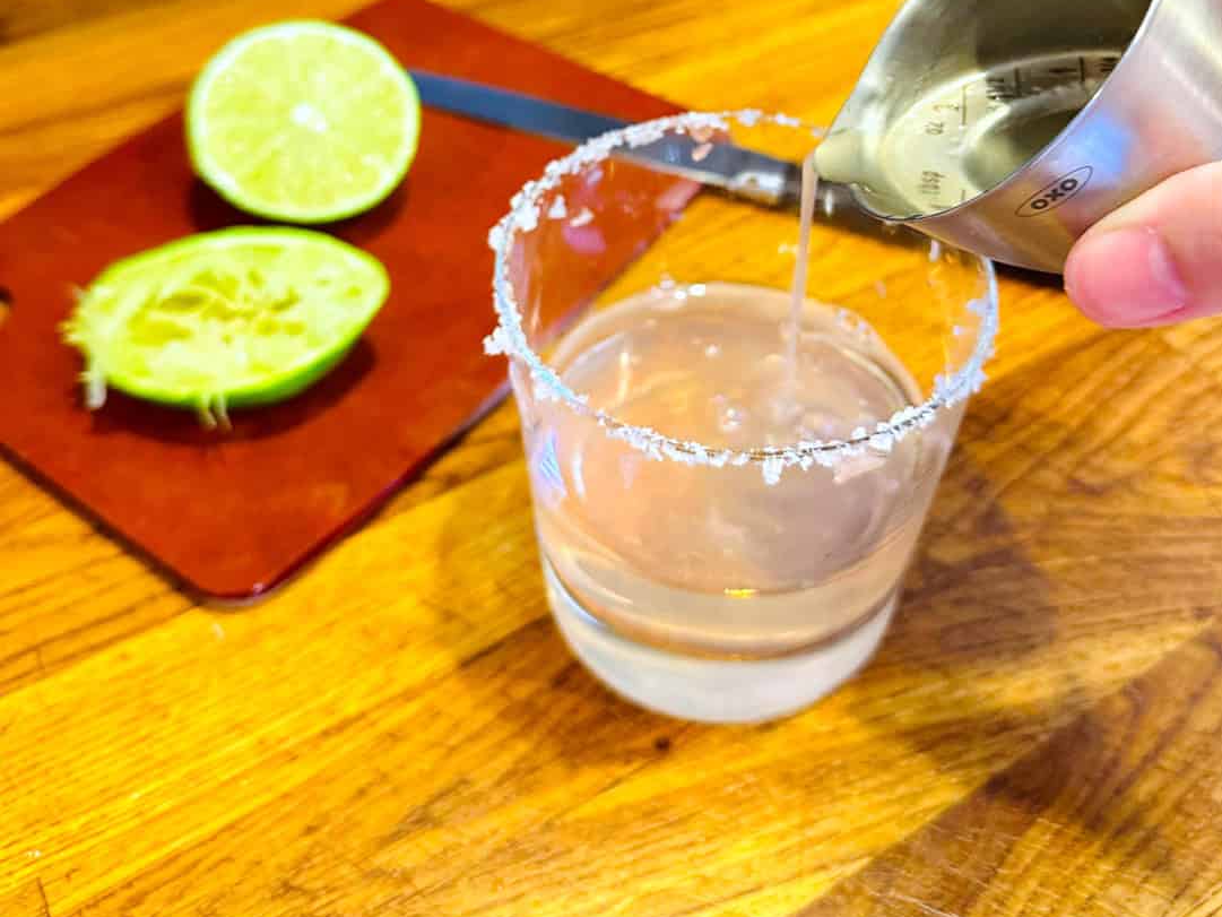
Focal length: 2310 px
Work out how long the lime half at (226, 319) is. 0.064 m
What is the distance between the camera and the glass base? 0.400 m
Please work out how wide the salted glass rim is. 0.079 m
What distance separates the lime half at (226, 319) from the camera? 0.463 m
